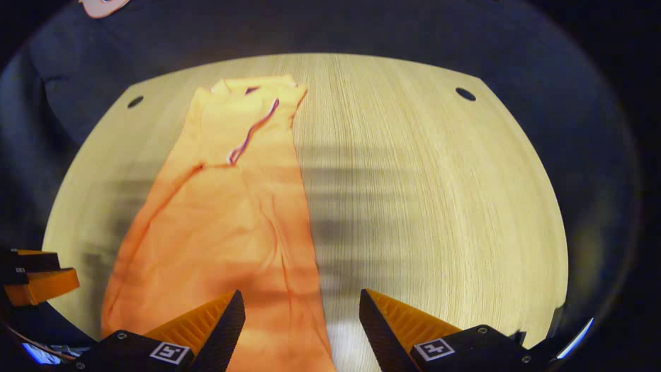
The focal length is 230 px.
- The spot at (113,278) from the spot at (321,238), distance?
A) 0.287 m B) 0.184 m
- A
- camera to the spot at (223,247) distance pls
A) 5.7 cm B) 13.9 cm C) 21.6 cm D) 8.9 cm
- C
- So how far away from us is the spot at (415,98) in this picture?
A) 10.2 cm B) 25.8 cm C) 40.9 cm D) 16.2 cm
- C
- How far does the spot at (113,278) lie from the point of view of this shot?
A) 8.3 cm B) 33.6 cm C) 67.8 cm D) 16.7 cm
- D
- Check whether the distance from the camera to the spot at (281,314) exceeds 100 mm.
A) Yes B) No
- A
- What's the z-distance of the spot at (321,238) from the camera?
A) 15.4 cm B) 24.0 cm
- B
